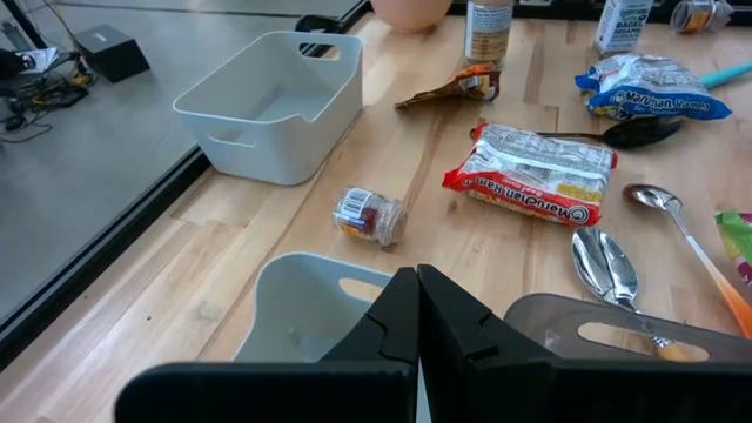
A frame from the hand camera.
> Move the end effector until it points at the snack bag at 643,86 — how far in each direction, sideways and vertical (cm)? Return JSON. Use signs: + is right and up.
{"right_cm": 25.1, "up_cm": 4.8}
> Distance, please: fingertips to the white bin at 270,111. (Unit: cm) Return JSON.
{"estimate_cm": 43.9}
> Give the along-axis distance from the fingertip plane to the small jar at 369,216. (Unit: cm) Return JSON.
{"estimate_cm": 19.6}
> Am I to the right of the small jar at 369,216, meaning I should slide left? Return JSON.
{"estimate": true}
> Tell me the along-axis distance from the gripper's tips to the snack bag at 643,86. (Unit: cm) Return JSON.
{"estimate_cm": 30.0}
